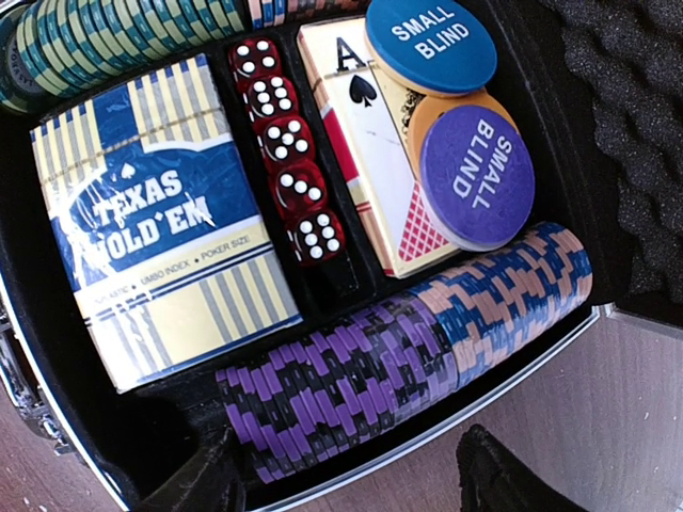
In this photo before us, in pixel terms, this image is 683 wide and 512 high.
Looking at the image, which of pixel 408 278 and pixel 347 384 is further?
pixel 408 278

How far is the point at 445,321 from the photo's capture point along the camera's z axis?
0.340ft

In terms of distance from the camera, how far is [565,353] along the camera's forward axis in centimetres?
17.3

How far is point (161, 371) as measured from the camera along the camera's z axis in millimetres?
96

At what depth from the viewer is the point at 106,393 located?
0.09 metres

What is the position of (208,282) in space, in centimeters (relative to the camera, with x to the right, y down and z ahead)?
(-4.0, 0.8, 9.9)

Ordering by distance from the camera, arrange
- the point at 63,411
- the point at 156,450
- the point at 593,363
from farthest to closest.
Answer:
the point at 593,363, the point at 156,450, the point at 63,411

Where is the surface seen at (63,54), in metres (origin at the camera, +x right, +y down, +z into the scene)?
(-0.085, -0.060, 0.074)

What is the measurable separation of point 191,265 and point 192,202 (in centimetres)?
1.8

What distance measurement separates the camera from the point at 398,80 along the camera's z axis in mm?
107

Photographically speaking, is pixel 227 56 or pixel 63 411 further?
pixel 227 56

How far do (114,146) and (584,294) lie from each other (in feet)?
0.56

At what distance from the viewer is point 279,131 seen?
109mm

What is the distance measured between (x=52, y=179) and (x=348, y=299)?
0.10m

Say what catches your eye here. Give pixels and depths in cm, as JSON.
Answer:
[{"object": "yellow-blue card box", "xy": [161, 224], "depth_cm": 9.5}]

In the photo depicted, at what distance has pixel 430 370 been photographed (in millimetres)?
99

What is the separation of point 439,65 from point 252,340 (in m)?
0.10

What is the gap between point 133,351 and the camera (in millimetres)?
93
